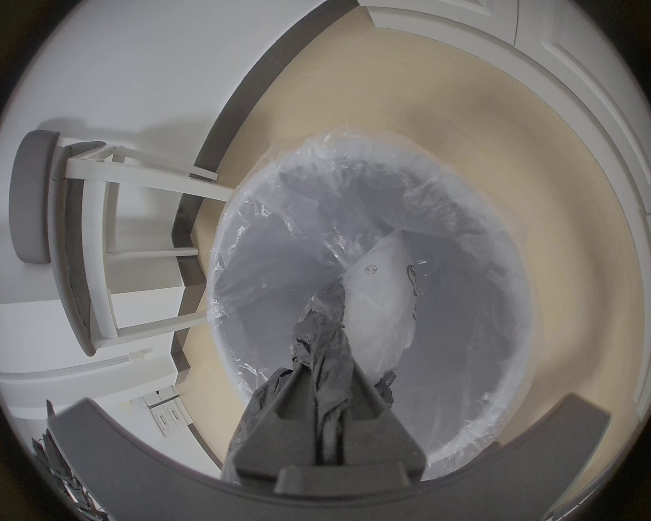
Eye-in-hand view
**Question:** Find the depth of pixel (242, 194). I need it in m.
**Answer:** I'd say 0.115m.

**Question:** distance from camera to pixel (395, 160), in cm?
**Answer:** 6.7cm from the camera.

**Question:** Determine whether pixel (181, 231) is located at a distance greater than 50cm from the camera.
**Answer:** Yes.

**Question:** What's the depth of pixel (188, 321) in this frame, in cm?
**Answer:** I'd say 36.6cm.

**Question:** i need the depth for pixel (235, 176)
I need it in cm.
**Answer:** Pixel (235, 176) sits about 50.7cm away.

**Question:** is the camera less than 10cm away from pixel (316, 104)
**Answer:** No.

